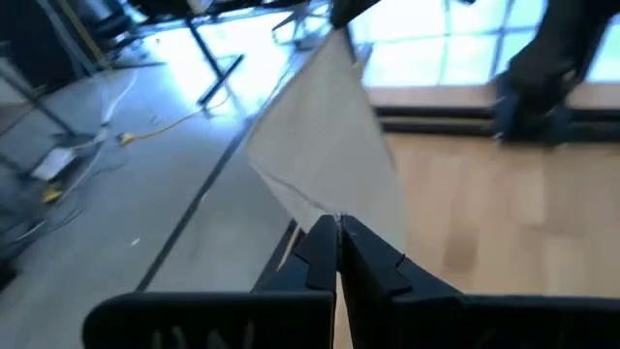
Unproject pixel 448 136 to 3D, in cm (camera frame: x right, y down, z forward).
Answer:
(28.8, -8.8, 66.5)

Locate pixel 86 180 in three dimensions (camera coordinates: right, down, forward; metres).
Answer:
(-1.901, 0.025, 2.612)

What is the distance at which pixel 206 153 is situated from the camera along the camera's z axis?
2.34 m

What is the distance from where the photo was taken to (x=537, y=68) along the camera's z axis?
1.696 ft

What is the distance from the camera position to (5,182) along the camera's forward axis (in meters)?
2.87

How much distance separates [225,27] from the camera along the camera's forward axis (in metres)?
3.59

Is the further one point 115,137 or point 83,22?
point 83,22

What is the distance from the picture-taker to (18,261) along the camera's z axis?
221.9 cm

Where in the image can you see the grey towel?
(334, 160)

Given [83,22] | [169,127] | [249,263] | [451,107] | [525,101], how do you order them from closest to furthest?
[525,101] → [451,107] → [249,263] → [169,127] → [83,22]

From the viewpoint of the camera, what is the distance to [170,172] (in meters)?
2.34

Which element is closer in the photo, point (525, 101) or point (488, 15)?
point (525, 101)

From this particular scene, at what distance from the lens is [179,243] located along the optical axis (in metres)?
1.87

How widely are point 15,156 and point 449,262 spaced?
4.22m

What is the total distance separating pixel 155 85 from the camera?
3.34 m

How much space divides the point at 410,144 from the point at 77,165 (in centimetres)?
315.8

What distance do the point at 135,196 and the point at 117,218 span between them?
192 millimetres

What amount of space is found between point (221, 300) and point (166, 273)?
6.488 ft
